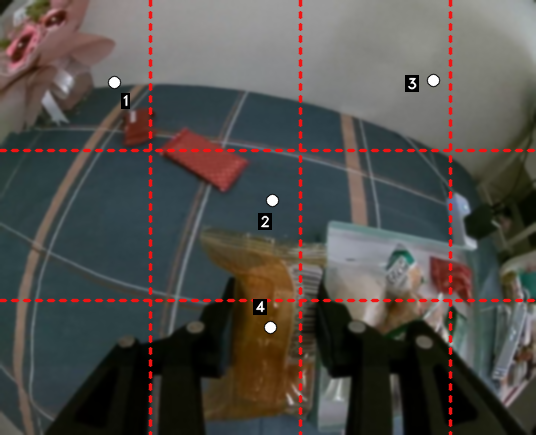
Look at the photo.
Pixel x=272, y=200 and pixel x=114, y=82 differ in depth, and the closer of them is pixel x=272, y=200.
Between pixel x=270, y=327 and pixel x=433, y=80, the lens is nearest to pixel x=270, y=327.
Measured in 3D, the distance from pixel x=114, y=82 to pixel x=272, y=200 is 460 mm.
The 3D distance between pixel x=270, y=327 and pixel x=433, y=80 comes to 503 mm.
